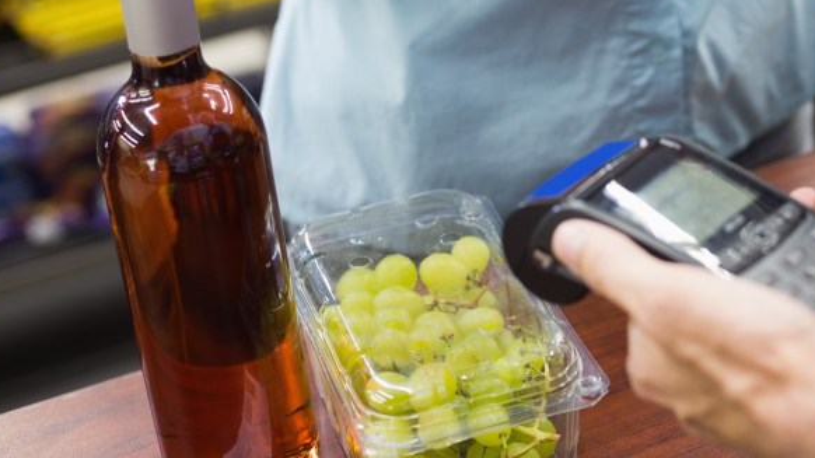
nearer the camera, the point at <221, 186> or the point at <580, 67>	the point at <221, 186>
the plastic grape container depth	91.5 centimeters
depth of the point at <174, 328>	88.7 centimeters
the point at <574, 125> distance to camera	121.4 centimeters
